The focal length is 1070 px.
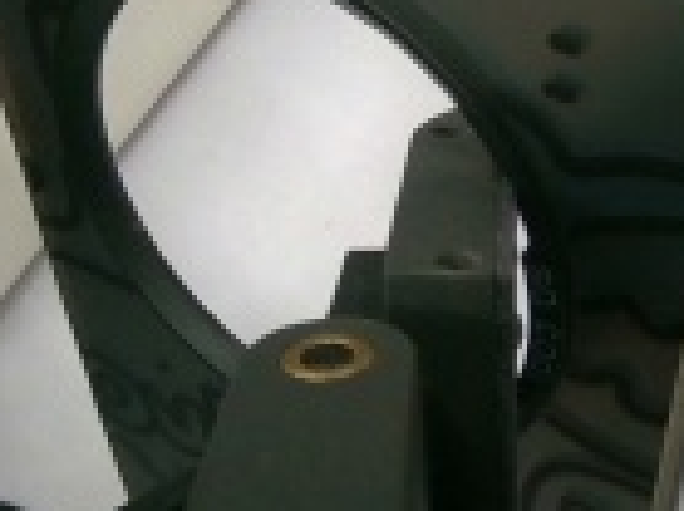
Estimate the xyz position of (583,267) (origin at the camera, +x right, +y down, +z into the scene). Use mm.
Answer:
(21, 1, 89)

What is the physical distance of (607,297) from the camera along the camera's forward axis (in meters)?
0.089

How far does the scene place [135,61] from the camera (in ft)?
1.082

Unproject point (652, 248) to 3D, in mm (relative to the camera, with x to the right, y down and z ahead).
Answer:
(25, -1, 85)

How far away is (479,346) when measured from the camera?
0.076 m

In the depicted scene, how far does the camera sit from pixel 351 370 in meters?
0.072

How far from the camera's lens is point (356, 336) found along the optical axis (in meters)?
0.075

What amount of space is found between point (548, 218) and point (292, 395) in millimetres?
29

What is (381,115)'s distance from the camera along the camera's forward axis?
0.300 metres

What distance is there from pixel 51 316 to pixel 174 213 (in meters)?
0.046

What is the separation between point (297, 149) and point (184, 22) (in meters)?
0.060

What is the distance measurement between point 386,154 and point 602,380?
7.97 inches

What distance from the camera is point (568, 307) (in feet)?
0.301

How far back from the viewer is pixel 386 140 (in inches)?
11.62

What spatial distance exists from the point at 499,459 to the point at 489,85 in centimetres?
3.0

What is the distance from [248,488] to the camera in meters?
0.063

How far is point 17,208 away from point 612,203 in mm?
268

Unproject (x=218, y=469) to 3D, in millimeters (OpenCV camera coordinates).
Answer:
(-7, 12, 65)
